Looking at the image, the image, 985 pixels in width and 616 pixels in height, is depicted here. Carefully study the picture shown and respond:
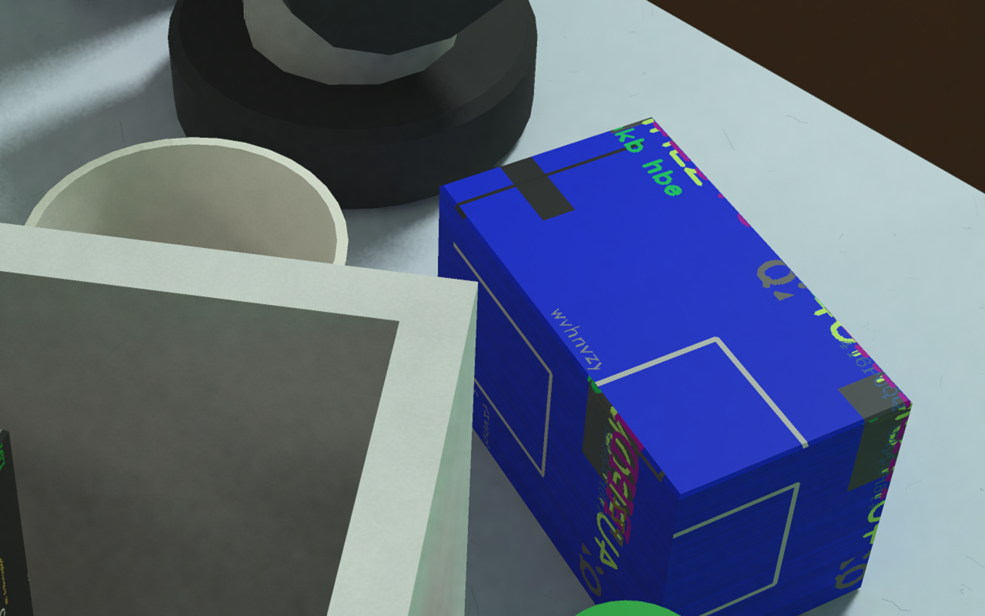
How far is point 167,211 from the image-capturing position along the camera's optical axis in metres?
0.56

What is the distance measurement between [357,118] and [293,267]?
250 mm

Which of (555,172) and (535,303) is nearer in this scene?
(535,303)

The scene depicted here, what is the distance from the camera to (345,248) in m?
0.52

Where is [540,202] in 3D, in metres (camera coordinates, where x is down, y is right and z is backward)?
(-0.030, 0.013, -0.539)

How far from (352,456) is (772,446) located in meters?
0.12

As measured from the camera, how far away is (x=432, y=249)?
0.64m

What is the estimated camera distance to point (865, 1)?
0.97 metres

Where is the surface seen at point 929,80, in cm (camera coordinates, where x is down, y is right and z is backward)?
(-11.4, 21.9, -96.9)

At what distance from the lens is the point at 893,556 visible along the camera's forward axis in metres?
0.56

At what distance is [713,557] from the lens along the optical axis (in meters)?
0.49

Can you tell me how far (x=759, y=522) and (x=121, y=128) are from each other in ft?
0.97

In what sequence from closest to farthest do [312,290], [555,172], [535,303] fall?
1. [312,290]
2. [535,303]
3. [555,172]

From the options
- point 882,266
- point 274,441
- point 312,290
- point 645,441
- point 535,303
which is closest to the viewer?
point 312,290

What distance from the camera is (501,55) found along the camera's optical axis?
65.7cm

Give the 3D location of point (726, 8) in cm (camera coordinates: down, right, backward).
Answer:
(-16.2, 12.7, -104.5)

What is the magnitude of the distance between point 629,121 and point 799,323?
197 millimetres

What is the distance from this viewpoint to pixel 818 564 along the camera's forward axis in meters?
0.52

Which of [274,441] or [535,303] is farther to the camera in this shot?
[535,303]

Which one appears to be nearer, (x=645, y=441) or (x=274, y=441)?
(x=274, y=441)

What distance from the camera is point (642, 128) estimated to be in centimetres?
56.3

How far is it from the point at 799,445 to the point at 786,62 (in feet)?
1.92

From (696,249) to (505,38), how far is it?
0.540ft
